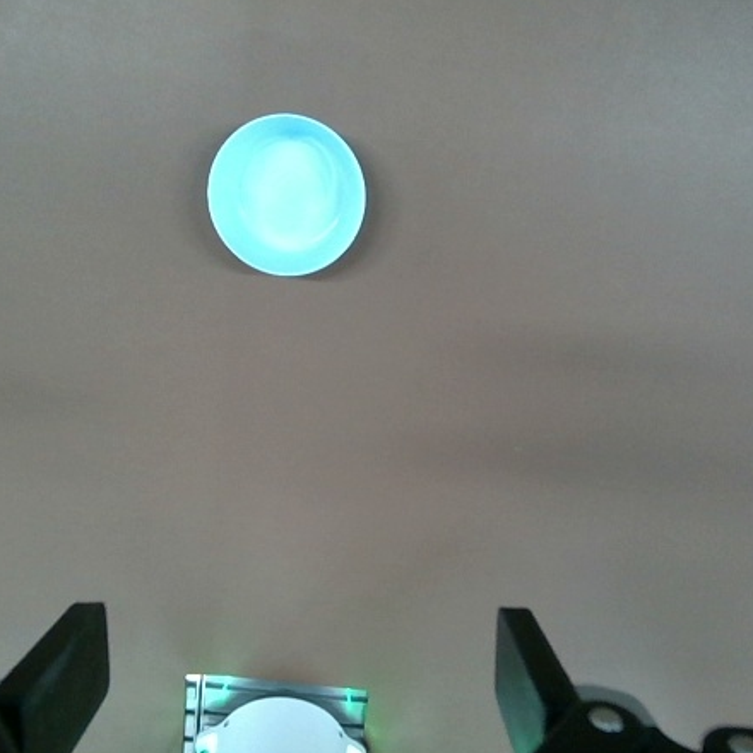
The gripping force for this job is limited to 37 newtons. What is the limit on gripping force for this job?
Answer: 37 newtons.
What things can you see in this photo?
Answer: A light blue bowl on a plain grey-brown surface, with black gripper fingers and a white rounded part at the bottom edge.
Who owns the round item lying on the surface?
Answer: The photo can't tell me that.
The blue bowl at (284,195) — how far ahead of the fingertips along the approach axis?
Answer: Approx. 401 millimeters
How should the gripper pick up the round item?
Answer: Gently pinch its rim and keep it level.
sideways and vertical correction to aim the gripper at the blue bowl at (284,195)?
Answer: 40 millimeters to the left and 166 millimeters up
